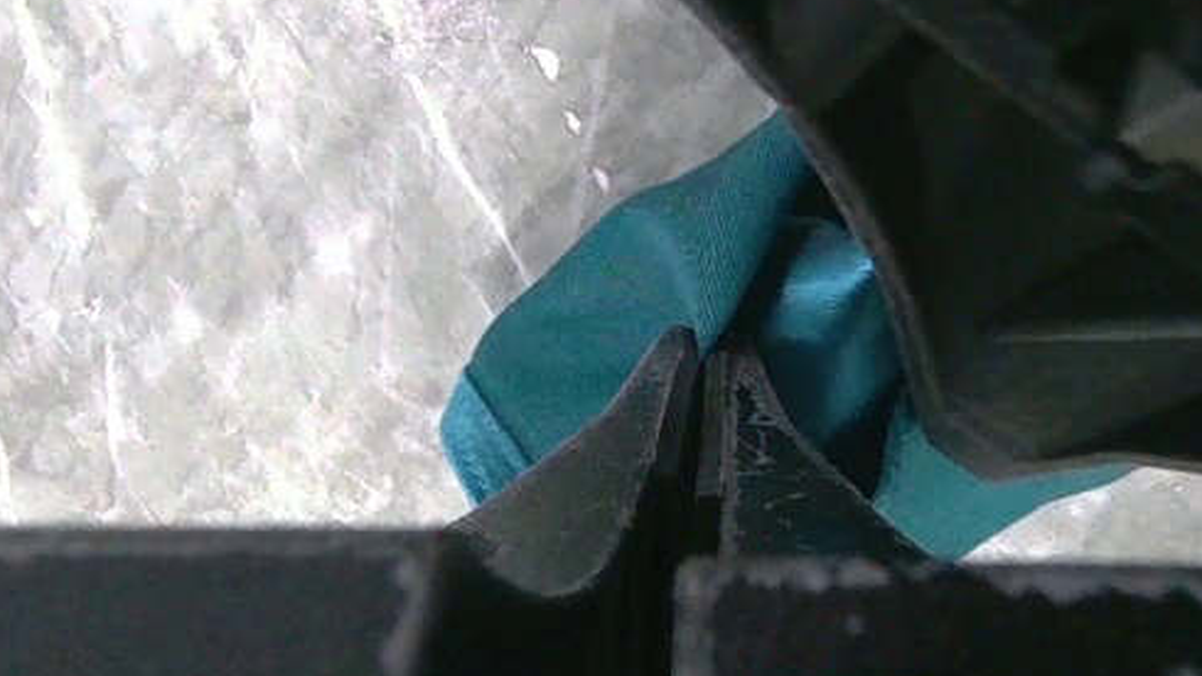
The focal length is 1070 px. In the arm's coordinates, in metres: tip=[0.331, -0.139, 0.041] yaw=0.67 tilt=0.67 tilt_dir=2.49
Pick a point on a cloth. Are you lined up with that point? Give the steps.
Cloth: pixel (709, 247)
Where the gripper would land if lowered straight down: (753, 284)
Error right in the picture ≈ 0.001 m
Error up in the picture ≈ 0.016 m
Picture right, in the arm's axes = (cos(yaw), sin(yaw)) = (cos(0.67), sin(0.67)) = (0.784, 0.621)
Picture up, in the arm's axes = (-sin(yaw), cos(yaw)) = (-0.621, 0.784)
Move = error right × picture right + error up × picture up = 0.001 × (0.784, 0.621) + 0.016 × (-0.621, 0.784) = (-0.009, 0.013) m
Target = tip + move = (0.331, -0.139) + (-0.009, 0.013) = (0.322, -0.126) m
Length of the move = √((-0.009)² + 0.013²) = 0.016 m
Lined up (within 0.02 m)? 0.016 < 0.02, so yes
